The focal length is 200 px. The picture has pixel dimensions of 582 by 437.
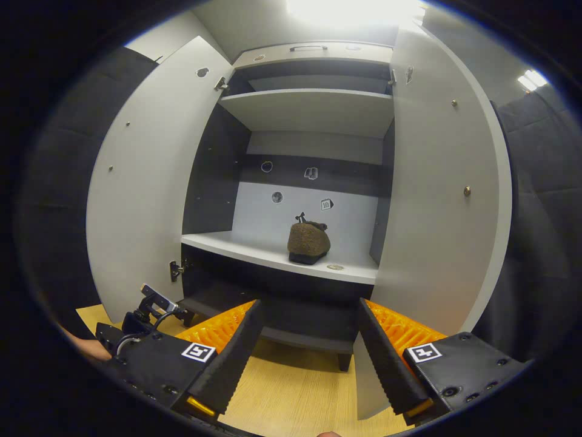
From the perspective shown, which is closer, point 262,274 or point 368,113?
point 368,113

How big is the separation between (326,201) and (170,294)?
56.4cm

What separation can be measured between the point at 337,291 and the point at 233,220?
471 millimetres

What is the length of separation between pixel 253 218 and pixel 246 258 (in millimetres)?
321

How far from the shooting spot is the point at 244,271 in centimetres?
67.0

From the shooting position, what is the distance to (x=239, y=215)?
0.709m

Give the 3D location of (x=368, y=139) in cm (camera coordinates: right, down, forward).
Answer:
(26.5, -31.9, 59.4)

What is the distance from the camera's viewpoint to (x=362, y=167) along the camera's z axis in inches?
23.71

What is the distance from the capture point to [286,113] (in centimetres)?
51.8

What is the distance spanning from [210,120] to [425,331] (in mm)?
632

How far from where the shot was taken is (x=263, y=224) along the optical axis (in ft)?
2.251

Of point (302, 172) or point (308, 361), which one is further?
point (302, 172)

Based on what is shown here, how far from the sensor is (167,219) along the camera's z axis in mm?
389

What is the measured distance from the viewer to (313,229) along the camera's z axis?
39.0cm

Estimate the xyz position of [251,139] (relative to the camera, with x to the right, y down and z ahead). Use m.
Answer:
(-0.164, -0.355, 0.703)

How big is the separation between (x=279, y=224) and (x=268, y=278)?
0.218m

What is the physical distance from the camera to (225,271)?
653 millimetres

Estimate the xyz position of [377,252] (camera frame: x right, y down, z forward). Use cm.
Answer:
(22.5, 10.1, 46.0)

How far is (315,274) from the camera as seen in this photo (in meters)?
0.358

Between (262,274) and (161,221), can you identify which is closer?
(161,221)

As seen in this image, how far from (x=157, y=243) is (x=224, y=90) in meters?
0.520
